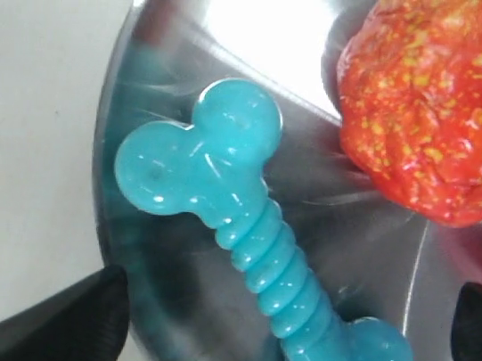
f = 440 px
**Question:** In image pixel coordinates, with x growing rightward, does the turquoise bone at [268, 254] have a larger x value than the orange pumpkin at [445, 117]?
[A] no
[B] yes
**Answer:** [A]

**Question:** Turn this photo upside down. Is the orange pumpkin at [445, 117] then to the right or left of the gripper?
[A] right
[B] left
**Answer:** [B]

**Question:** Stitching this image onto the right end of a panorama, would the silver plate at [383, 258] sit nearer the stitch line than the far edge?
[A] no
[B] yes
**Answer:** [A]

